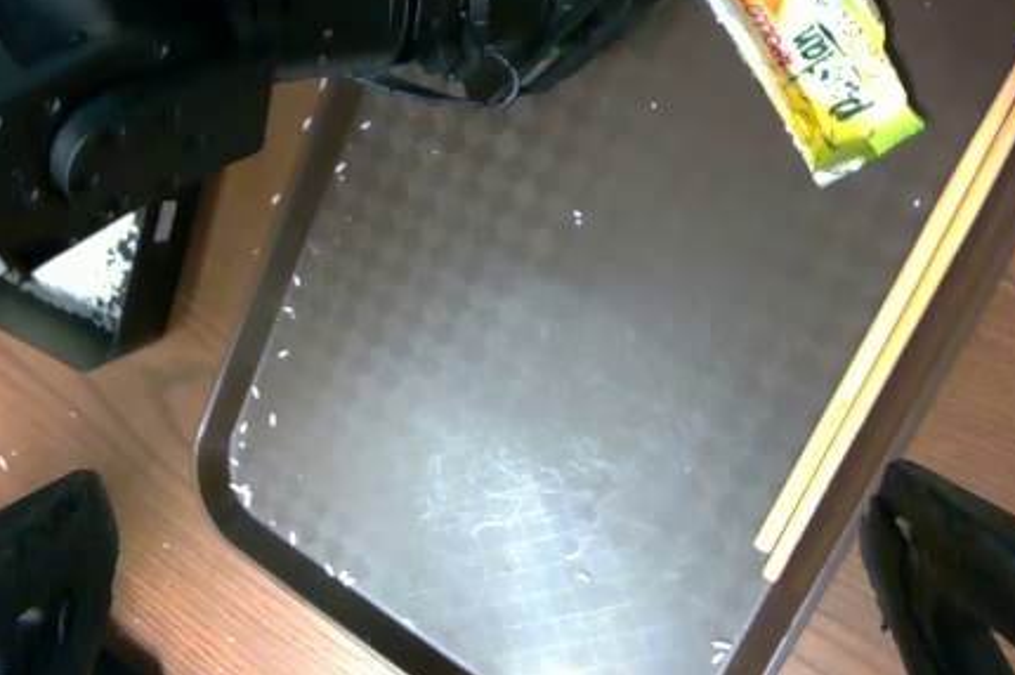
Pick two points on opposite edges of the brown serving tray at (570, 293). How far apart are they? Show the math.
True size ≈ 29.8 cm
Edge pixels: (353, 85), (926, 404)
Size in the image = √((926 - 353)² + (404 - 85)²) = 656 px
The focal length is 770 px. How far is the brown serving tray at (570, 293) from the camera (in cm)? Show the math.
Depth = focal length × true size / size in the image = 770 × 29.8 / 656 = 35.0 cm
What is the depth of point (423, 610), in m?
0.387
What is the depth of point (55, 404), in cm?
48.1
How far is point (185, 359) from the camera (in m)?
0.442
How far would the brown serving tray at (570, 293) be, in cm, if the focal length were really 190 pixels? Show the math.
Depth = focal length × true size / size in the image = 190 × 29.8 / 656 = 8.6 cm
